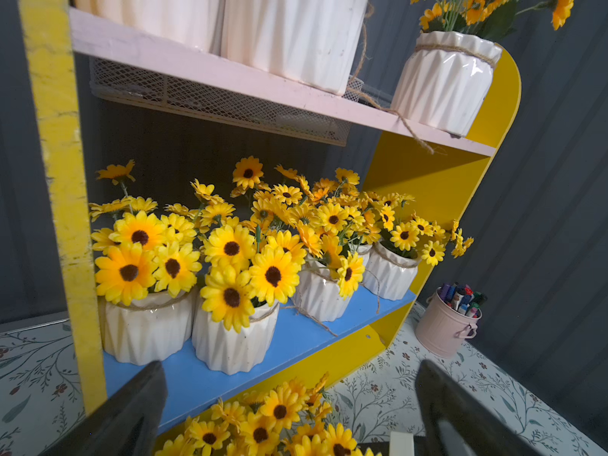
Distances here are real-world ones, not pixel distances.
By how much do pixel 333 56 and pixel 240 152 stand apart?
0.385 m

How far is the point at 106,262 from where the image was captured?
6.25 inches

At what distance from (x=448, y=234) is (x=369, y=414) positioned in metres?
0.309

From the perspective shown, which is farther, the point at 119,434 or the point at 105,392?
the point at 105,392

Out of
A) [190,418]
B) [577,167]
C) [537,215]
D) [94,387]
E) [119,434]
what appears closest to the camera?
[119,434]

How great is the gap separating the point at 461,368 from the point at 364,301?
0.328 metres

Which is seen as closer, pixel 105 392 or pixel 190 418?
pixel 105 392

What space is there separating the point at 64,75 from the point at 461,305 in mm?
665

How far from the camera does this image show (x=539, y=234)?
608 millimetres

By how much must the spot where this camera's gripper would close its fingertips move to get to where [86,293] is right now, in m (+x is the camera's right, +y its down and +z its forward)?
(-0.106, -0.019, 0.029)

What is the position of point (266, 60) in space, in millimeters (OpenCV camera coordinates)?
(-22, -90, 145)

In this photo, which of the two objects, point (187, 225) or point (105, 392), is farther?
point (187, 225)

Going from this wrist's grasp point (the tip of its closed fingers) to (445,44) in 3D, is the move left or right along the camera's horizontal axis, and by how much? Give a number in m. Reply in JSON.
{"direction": "right", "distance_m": 0.144}

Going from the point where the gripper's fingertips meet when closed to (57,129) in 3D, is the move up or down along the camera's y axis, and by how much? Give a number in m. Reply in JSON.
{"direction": "up", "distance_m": 0.085}

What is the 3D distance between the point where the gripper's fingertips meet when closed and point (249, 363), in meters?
0.199

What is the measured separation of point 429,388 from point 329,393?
0.409 meters

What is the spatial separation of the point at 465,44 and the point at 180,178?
441 millimetres

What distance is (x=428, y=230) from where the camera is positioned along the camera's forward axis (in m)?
0.427

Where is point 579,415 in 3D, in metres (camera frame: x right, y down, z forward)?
(0.589, 0.378, 0.583)

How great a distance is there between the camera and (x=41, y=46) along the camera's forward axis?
3.13 inches

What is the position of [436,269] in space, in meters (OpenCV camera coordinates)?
(0.390, 0.114, 0.781)

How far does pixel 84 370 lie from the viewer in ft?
0.465

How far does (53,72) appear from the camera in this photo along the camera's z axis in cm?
8.4

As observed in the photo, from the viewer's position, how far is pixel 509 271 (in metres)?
0.653

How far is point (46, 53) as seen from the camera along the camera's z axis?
0.265ft

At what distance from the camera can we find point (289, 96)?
0.147 metres

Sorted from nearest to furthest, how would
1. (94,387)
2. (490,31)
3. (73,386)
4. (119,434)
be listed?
(119,434) < (94,387) < (490,31) < (73,386)
